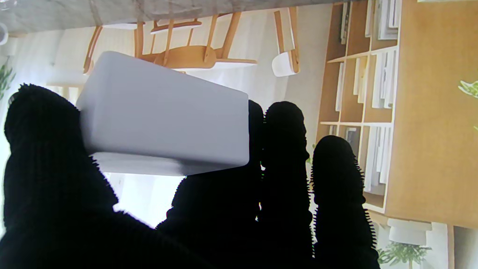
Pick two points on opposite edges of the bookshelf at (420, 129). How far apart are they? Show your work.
True size ≈ 34.3 cm
Opposite edges: (411, 219), (435, 2)
Apparent size = √((435 − 411)² + (219 − 2)²) = 218 px
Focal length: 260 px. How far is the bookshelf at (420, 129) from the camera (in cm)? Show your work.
Depth = focal length × true size / apparent size = 260 × 34.3 / 218 = 40.9 cm
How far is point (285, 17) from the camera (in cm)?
50.6
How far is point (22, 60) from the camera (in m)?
0.813
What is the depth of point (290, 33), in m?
0.496
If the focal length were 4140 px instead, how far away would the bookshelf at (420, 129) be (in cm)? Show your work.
Depth = focal length × true size / apparent size = 4140 × 34.3 / 218 = 651.4 cm
